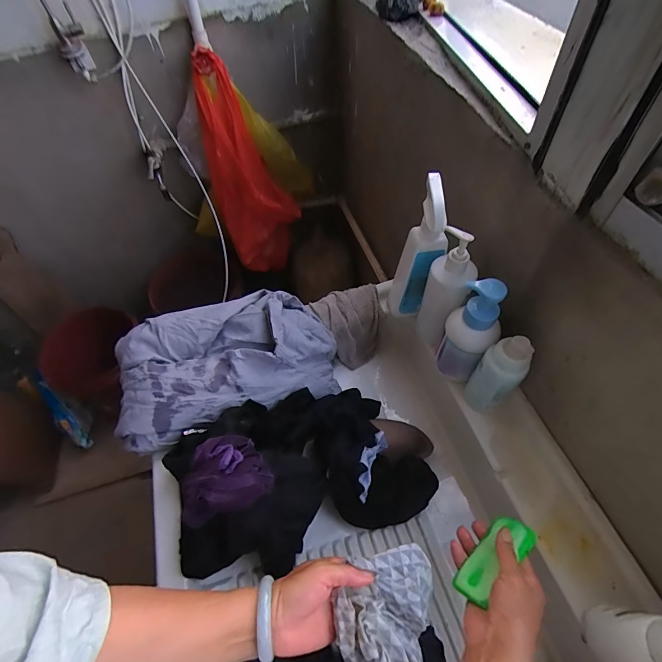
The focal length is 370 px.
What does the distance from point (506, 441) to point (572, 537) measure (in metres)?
0.138

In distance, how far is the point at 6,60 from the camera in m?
0.909

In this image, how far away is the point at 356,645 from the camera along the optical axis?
374 mm

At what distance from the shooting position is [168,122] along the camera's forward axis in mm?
1060

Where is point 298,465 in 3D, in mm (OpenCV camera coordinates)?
(-44, 182, 504)

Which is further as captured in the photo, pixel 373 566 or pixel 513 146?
pixel 513 146

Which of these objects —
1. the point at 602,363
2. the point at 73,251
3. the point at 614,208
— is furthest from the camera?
the point at 73,251

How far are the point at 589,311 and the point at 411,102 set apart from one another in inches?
21.83

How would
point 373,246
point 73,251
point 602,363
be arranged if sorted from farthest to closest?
point 73,251
point 373,246
point 602,363

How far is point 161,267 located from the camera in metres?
1.570

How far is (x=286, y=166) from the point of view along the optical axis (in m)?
1.148

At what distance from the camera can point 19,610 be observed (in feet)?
0.951

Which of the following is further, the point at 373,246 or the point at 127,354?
the point at 373,246

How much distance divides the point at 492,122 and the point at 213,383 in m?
0.546

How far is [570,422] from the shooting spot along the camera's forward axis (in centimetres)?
50.4

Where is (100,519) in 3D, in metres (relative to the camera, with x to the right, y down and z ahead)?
(-0.796, 0.649, 1.290)

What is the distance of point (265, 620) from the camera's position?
359 mm

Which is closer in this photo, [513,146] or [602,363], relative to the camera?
[602,363]

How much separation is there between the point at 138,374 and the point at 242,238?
0.671m

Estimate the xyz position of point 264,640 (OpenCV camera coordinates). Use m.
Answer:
(-0.063, 0.294, 0.355)

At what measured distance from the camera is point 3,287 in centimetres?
129.9

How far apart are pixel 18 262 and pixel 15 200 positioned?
0.237 metres

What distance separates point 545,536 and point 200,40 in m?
1.215
